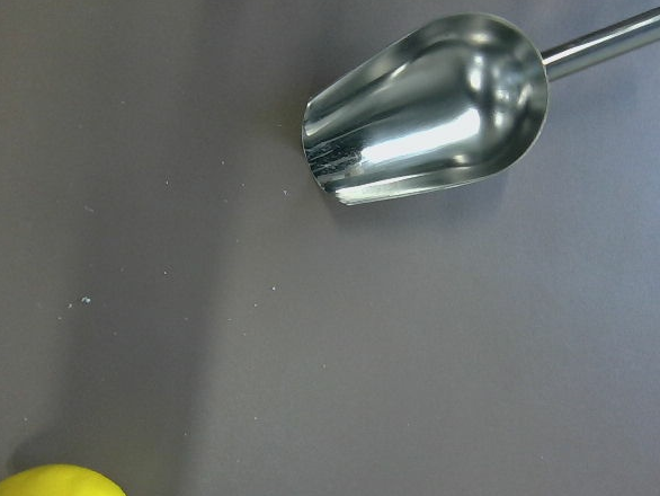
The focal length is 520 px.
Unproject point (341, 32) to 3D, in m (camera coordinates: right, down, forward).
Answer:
(0.008, -0.140, 0.338)

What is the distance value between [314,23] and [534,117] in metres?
0.151

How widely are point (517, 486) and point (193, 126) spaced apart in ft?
1.076

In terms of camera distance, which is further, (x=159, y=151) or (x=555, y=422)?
(x=555, y=422)

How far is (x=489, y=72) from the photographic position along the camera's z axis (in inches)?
12.32

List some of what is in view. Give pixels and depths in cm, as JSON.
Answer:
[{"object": "metal scoop", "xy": [426, 106], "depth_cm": 31.8}]

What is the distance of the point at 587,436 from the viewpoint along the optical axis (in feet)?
1.189

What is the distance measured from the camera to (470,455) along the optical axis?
35.8 cm

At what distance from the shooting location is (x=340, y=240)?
1.131 ft

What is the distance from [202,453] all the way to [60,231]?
171 millimetres

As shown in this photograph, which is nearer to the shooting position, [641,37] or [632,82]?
[641,37]

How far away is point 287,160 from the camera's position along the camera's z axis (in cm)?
34.0

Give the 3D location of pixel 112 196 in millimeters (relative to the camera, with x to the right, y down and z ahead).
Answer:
(-139, -33, 334)

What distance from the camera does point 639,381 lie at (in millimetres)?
362

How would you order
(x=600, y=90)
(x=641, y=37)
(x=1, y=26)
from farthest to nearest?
(x=600, y=90)
(x=1, y=26)
(x=641, y=37)

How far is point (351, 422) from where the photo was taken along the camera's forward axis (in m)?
0.352

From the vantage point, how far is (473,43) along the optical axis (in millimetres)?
309

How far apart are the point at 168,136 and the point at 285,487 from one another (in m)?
0.244
